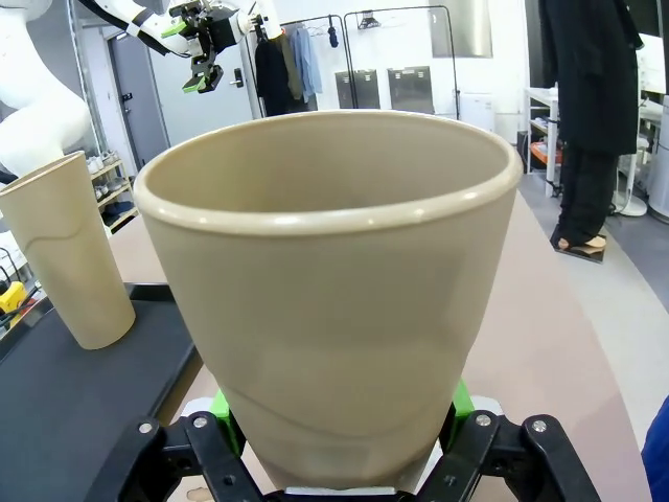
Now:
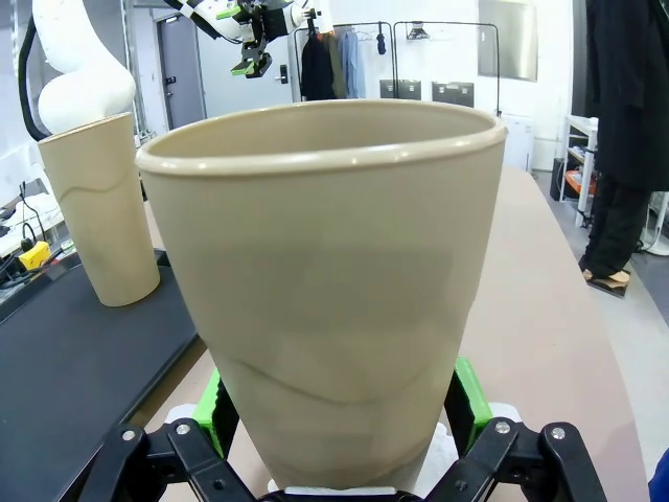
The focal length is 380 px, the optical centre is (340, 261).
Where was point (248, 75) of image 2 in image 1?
[200, 91]
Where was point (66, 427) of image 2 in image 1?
[67, 479]
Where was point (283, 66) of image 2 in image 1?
[237, 70]
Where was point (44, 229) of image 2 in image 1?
[17, 268]
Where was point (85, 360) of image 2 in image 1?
[74, 408]
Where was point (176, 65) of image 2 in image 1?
[130, 80]
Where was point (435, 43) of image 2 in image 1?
[387, 30]
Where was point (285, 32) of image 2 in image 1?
[234, 42]
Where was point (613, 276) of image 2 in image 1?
[589, 242]
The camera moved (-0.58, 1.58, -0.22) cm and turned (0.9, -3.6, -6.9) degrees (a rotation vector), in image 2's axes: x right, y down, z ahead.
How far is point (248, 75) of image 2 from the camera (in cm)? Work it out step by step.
In image 1: (200, 91)
Lens distortion: too large to triangulate
Depth ~ 52.4 cm
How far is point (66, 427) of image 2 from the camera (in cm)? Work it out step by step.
In image 1: (67, 479)
Lens distortion: too large to triangulate
Depth ~ 17.5 cm
